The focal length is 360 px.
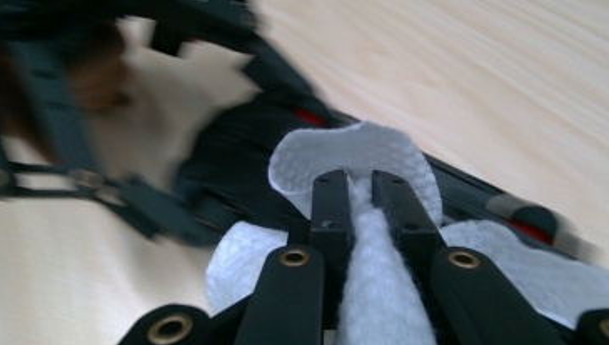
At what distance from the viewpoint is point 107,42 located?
0.520 ft

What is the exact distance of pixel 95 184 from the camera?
113mm

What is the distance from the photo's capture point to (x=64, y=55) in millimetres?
119

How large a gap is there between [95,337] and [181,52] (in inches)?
4.87

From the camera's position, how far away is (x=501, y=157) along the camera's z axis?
16.6 cm

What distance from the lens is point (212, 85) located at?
0.211 metres

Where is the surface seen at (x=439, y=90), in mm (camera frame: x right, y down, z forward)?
(74, -45, 194)

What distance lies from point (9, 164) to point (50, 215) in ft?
0.241

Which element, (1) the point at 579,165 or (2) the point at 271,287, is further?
(1) the point at 579,165

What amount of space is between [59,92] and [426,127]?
0.499ft

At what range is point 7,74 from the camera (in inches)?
4.48

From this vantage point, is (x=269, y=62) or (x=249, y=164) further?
(x=269, y=62)

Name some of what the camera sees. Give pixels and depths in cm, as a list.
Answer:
- white wipe (386, 307): 6.2 cm

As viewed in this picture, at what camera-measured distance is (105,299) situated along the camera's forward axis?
144 millimetres

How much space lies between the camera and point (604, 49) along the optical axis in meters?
0.204

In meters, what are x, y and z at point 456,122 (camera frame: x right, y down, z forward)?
(0.078, -0.026, 0.181)

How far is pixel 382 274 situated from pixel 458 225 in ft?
0.110

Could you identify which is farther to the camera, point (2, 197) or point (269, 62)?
point (269, 62)
